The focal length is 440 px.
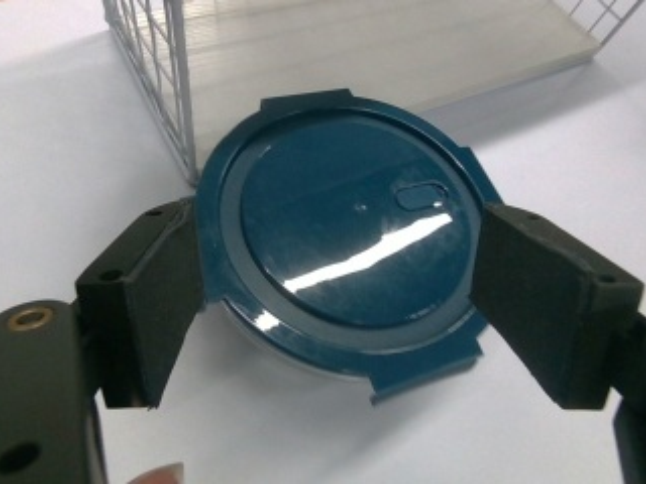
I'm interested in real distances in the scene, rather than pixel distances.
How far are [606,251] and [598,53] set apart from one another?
233 millimetres

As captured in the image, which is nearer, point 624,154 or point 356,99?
point 356,99

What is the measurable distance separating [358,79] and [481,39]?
13.3cm

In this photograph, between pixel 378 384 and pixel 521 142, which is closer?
pixel 378 384

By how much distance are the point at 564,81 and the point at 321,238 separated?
0.33 meters

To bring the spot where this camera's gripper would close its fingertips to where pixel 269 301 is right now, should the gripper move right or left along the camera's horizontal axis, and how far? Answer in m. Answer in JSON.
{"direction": "left", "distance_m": 0.023}

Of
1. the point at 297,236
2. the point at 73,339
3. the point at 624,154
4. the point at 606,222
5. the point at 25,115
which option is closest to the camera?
the point at 73,339

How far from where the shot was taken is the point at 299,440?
0.695ft

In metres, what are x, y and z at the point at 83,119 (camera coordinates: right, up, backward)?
(-0.154, 0.079, -0.276)

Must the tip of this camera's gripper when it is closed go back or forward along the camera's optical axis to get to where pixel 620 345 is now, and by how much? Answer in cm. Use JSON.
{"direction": "back", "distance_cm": 3.1}

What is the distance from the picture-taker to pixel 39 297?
0.22 metres

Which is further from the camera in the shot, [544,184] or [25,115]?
[544,184]

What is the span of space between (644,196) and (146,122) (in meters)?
0.37

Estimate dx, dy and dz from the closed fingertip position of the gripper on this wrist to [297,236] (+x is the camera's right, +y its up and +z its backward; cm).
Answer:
(-1.2, -0.2, -7.9)

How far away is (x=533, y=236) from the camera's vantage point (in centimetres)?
9.1

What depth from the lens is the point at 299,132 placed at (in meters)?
0.22

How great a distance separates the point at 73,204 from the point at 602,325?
25.8cm

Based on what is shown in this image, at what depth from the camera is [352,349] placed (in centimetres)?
17.0

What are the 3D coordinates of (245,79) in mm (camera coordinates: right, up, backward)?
(-55, 115, -307)

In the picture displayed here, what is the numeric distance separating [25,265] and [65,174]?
0.199ft

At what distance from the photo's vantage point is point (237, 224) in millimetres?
187

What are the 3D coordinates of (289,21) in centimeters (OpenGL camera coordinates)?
(-2.7, 17.5, -34.5)

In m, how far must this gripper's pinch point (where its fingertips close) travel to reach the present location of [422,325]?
0.09

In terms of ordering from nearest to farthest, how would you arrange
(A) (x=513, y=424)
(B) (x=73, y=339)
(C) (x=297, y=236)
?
1. (B) (x=73, y=339)
2. (C) (x=297, y=236)
3. (A) (x=513, y=424)

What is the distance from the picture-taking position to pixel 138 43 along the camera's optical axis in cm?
28.4

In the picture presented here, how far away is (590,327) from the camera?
7.8 cm

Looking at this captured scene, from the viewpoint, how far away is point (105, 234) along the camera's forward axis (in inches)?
9.52
